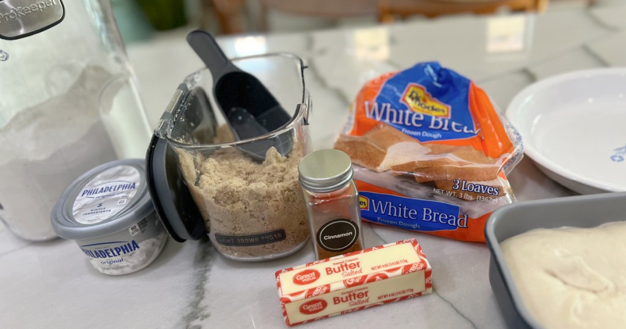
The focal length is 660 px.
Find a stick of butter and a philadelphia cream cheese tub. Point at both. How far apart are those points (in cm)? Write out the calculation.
Stick of butter: pixel (354, 281), depth ~ 52.3 cm
Philadelphia cream cheese tub: pixel (112, 218), depth ~ 57.3 cm
Difference in the image plane ~ 21.2 cm
Depth difference = 57.3 - 52.3 = 5.0 cm
Straight-line distance = sqrt(difference in the image plane**2 + depth difference**2) = sqrt(21.2**2 + 5.0**2) = 21.8 cm
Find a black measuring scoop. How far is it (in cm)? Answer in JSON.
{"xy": [242, 99], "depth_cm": 65.4}
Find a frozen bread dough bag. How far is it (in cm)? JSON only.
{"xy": [430, 152], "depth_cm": 60.1}
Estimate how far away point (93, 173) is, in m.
0.635
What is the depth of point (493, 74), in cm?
84.1
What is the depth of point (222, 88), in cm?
64.1
